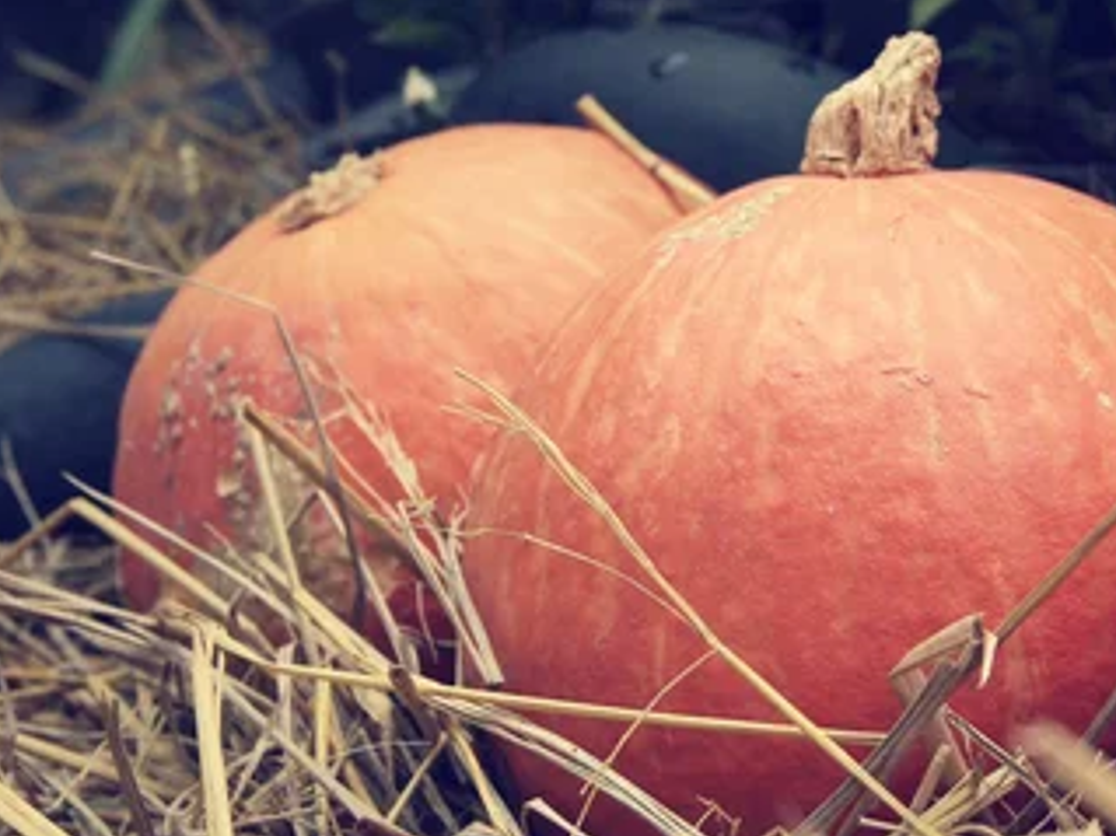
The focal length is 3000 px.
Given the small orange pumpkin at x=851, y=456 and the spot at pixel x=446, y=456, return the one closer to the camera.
small orange pumpkin at x=851, y=456
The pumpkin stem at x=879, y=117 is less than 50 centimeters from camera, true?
nope
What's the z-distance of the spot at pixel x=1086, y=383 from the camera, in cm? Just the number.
94.9
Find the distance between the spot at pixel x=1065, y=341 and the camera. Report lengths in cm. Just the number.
95.3
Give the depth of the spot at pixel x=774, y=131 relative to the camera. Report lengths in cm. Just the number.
130.9
